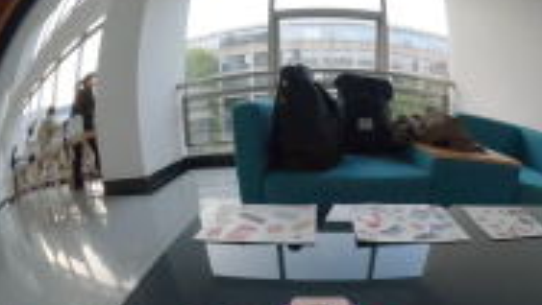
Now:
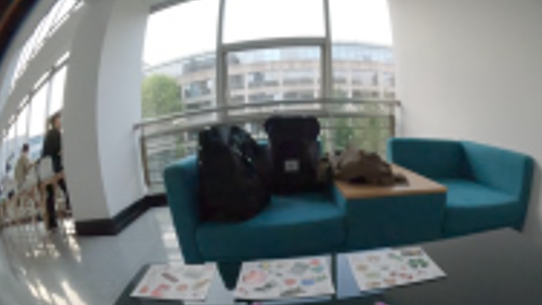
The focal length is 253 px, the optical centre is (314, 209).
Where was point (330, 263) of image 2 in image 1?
[447, 212]
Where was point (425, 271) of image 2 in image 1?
[535, 228]
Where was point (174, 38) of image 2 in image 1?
[222, 3]
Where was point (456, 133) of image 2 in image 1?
[512, 118]
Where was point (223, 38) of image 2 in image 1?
[275, 4]
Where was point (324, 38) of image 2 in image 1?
[380, 13]
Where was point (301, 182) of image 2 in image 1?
[375, 142]
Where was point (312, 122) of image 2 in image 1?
[384, 84]
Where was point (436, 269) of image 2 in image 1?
[541, 228]
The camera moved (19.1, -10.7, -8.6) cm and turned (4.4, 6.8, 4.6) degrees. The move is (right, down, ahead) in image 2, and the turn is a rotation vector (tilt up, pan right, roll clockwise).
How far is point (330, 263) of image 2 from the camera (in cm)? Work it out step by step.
Same point in image 1: (447, 212)
Lens distortion: too large to triangulate
Depth by eye ≈ 60.1 cm
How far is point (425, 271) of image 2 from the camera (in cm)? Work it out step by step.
Same point in image 1: (535, 228)
Lens distortion: too large to triangulate
Depth by eye ≈ 53.6 cm
